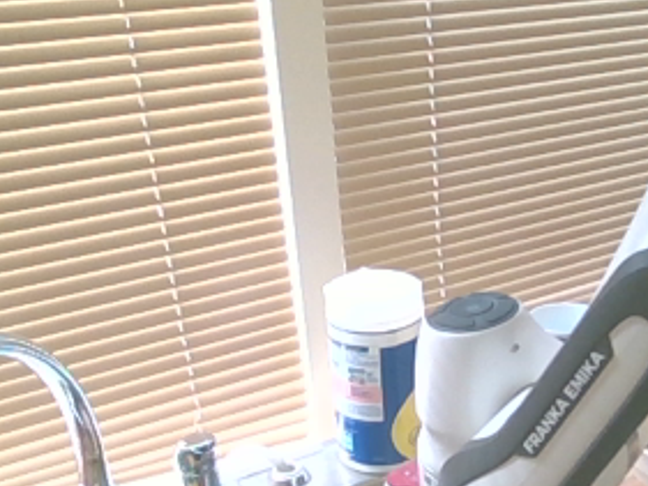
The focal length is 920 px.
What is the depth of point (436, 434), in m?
0.700
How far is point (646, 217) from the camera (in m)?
0.509
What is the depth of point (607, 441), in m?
0.531
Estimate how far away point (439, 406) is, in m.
0.685
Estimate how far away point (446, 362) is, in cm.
66.7
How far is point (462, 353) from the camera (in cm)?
65.9
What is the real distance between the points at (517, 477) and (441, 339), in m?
0.137
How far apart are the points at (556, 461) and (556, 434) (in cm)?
1.9
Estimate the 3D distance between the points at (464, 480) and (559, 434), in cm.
8.0
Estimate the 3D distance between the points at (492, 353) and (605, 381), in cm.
14.9
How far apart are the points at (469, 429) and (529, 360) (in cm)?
7.2
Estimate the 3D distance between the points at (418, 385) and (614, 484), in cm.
16.4
